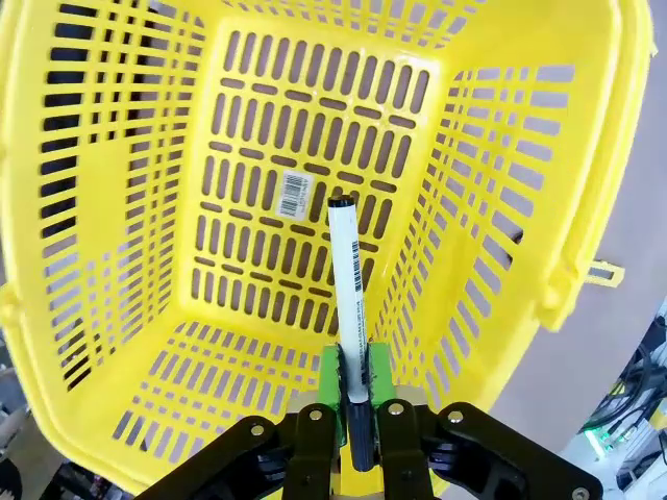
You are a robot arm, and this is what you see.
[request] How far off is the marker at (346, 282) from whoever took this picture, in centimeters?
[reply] It's about 13.0 centimeters away.
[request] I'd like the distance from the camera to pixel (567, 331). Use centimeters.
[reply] Close to 34.4 centimeters.
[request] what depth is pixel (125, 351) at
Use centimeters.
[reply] Pixel (125, 351) sits about 27.1 centimeters away.
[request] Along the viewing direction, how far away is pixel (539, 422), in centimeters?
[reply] It's 39.8 centimeters away.
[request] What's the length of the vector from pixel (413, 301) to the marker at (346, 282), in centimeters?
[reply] About 13.8 centimeters, straight-line.
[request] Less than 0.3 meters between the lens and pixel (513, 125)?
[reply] yes
